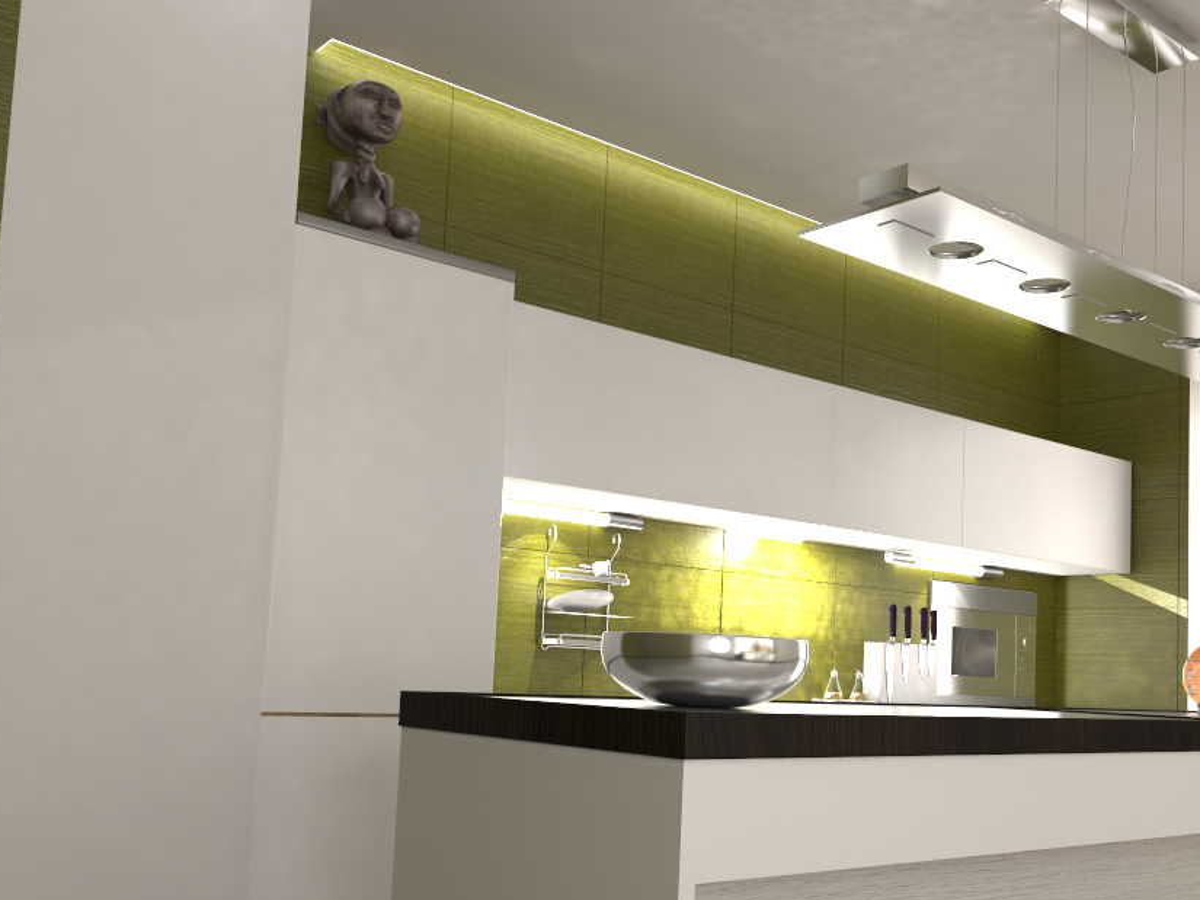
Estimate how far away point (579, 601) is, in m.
3.503
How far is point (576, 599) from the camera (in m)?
3.505
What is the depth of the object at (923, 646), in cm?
439.3
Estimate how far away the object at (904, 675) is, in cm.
437.3
